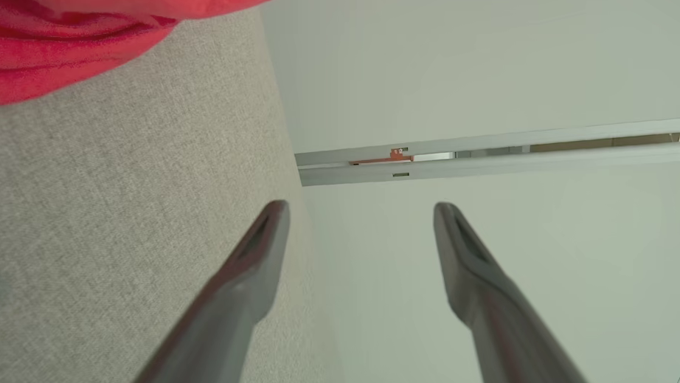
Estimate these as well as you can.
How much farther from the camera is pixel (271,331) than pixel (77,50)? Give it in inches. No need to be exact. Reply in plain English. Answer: By about 8 in.
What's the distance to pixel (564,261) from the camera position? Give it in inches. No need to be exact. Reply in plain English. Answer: Somewhere near 27 in.
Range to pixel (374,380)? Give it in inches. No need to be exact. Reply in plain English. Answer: Around 37 in.
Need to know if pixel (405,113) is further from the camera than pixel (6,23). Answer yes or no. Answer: yes
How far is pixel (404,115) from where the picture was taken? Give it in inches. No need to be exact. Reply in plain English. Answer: 25 in, roughly.
